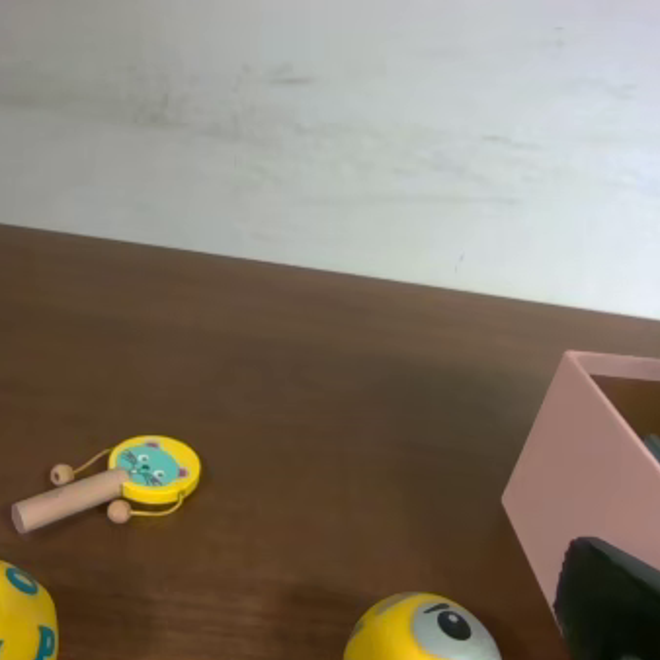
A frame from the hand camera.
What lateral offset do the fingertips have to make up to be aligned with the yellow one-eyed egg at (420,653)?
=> 54mm to the right.
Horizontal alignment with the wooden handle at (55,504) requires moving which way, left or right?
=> Left.
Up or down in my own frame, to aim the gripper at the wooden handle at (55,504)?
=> Down.
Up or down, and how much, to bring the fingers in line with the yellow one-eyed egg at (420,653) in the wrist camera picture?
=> 115mm down.
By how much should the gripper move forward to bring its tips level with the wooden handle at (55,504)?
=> 170mm.
